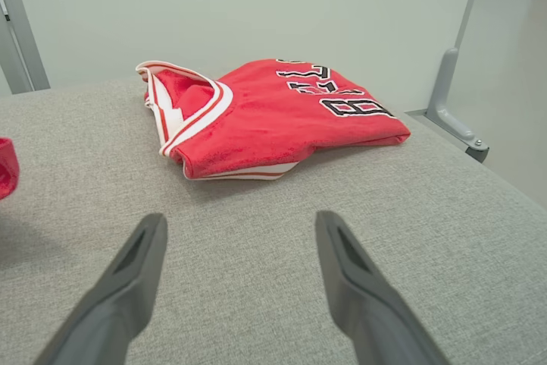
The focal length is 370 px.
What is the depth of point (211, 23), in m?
0.721
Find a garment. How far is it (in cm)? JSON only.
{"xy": [242, 124], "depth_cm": 28.7}
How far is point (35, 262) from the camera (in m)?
0.231
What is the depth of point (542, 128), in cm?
136.1
